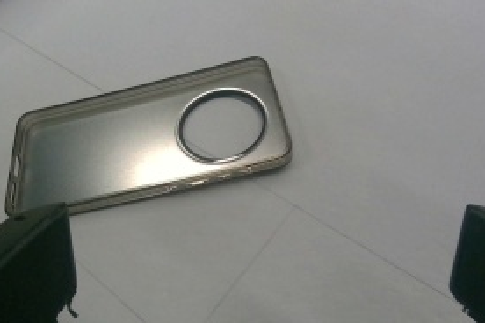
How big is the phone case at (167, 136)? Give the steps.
Physical size ~ 17.3 cm
Edge pixels: (10, 175), (281, 109)
Apparent size = sqrt((281 - 10)**2 + (175 - 109)**2) = 279 px
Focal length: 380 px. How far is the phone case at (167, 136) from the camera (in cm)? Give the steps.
Depth = focal length * physical size / apparent size = 380 * 17.3 / 279 = 23.6 cm
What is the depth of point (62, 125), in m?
0.251
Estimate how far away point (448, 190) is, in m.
0.194
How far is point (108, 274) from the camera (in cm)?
19.9
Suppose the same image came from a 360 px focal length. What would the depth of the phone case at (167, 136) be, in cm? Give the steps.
Depth = focal length * physical size / apparent size = 360 * 17.3 / 279 = 22.3 cm
